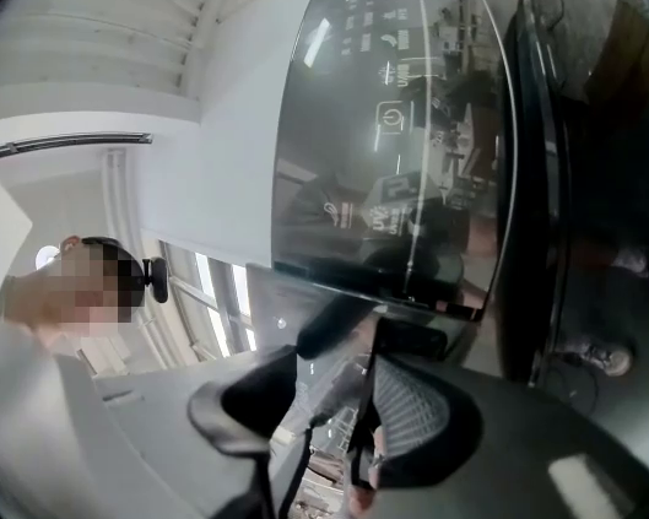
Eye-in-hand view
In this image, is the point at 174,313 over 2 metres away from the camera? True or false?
true
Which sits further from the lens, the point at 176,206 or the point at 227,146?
the point at 176,206
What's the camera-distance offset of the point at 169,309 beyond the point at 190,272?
around 0.55 metres
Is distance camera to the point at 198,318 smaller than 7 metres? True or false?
true
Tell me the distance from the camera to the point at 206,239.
around 1.50 metres
